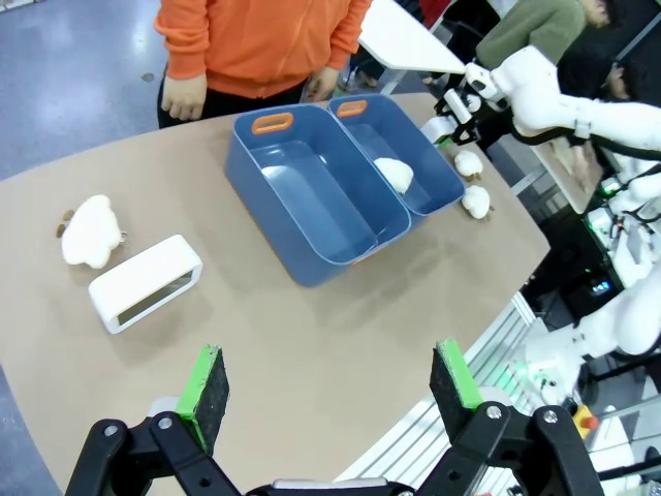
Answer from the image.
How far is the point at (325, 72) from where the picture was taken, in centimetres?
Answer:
About 84.2 centimetres.
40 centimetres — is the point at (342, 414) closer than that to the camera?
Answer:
No.
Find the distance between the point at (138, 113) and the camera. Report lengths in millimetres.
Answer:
About 1620 millimetres.
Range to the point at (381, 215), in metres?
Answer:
About 0.627 metres.
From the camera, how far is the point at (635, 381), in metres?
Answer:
About 2.358 metres.
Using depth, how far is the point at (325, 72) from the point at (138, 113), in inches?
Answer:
About 49.4 inches.
